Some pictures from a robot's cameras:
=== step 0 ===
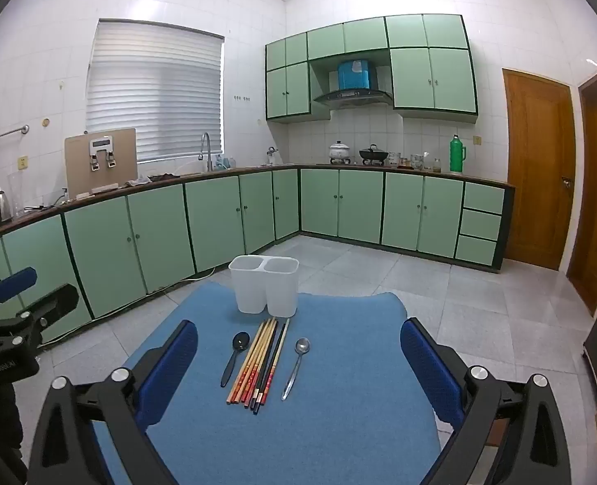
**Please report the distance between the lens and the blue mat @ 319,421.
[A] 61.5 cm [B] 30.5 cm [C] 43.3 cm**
[B]

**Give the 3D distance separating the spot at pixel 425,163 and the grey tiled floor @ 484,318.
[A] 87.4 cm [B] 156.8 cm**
[B]

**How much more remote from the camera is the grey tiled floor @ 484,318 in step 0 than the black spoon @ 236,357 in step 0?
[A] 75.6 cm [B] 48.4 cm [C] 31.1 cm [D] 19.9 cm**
[A]

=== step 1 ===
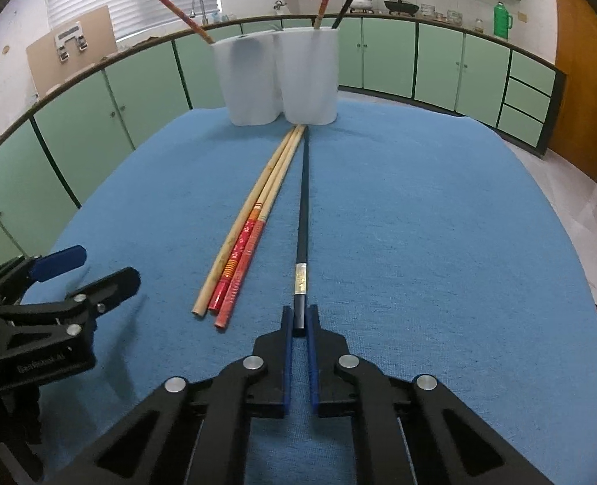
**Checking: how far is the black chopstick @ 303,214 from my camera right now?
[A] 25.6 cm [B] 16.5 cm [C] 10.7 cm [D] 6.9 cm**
[B]

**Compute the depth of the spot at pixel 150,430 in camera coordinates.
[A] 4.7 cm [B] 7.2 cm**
[A]

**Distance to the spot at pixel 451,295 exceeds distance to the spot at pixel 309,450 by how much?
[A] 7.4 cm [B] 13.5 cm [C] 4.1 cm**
[C]

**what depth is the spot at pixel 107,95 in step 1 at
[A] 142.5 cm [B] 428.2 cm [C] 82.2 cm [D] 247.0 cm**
[C]

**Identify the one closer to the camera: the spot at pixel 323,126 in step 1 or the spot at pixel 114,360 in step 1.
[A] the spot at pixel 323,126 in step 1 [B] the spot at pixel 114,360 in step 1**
[B]

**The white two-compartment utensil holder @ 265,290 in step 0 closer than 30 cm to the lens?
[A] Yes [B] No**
[B]

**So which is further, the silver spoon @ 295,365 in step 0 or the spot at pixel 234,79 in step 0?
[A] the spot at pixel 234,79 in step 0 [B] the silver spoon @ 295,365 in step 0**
[A]

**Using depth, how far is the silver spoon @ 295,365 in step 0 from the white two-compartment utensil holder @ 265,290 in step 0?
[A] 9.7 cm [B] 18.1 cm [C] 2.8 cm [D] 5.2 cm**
[B]

